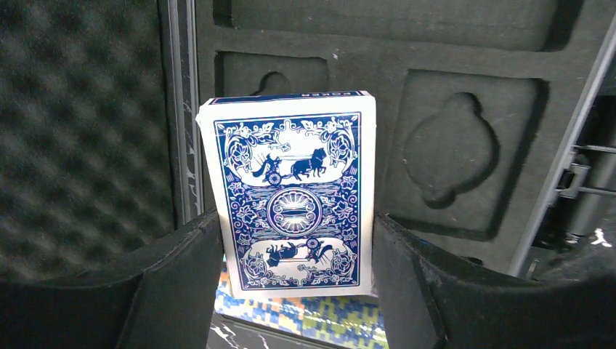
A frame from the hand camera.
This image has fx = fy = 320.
In this picture, how far from the camera is the spot at <436, 124> in centimetres? A rough figure will do. Write numbers in words.
eighteen centimetres
How much farther off is the spot at <143, 200> than the spot at <522, 92> in centimetres? A rough figure will do. Write numbers in words.
six centimetres
Which is nearer to the camera, would you say: the spot at <532, 53> or the spot at <139, 142>?
the spot at <532, 53>
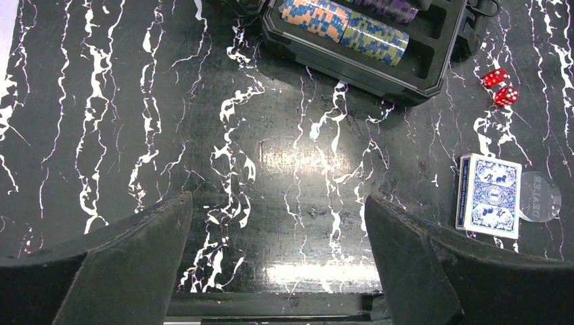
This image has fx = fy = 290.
In this picture, how far from the camera is the spot at <496, 187> in centimetres? A rough figure will do. Write numbers in words.
thirty-four centimetres
How much farther off is the spot at <572, 154> than the spot at <231, 216> in centimetres? A rough figure will do. Write numbers in words.
five centimetres
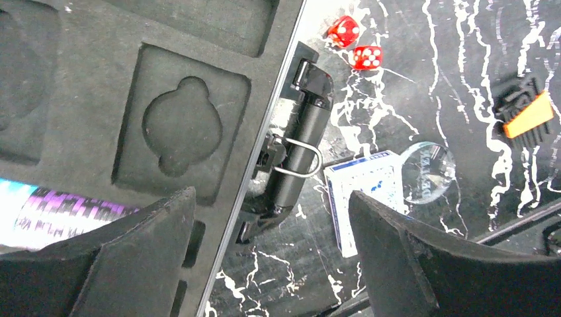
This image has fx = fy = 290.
In this picture, how far from the camera is the spot at <460, 115> in centimetres? A rough figure will do. Write numbers in words.
twenty-seven centimetres
How much farther off is the spot at <262, 181> than the spot at <208, 279> in centimetres? A rough figure will do. Write numbers in words.
four centimetres
